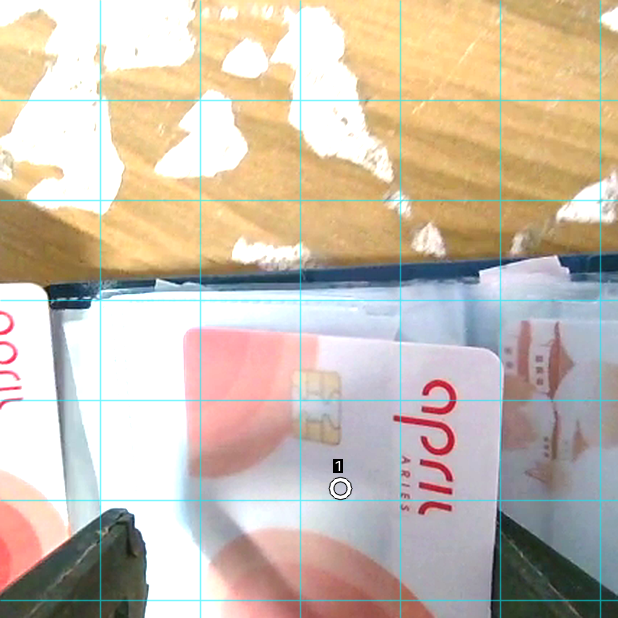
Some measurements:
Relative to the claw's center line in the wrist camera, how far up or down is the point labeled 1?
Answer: 1.4 centimeters up
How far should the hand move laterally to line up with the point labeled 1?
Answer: 0.6 centimeters to the right
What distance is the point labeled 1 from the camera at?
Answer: roughly 8.7 centimeters
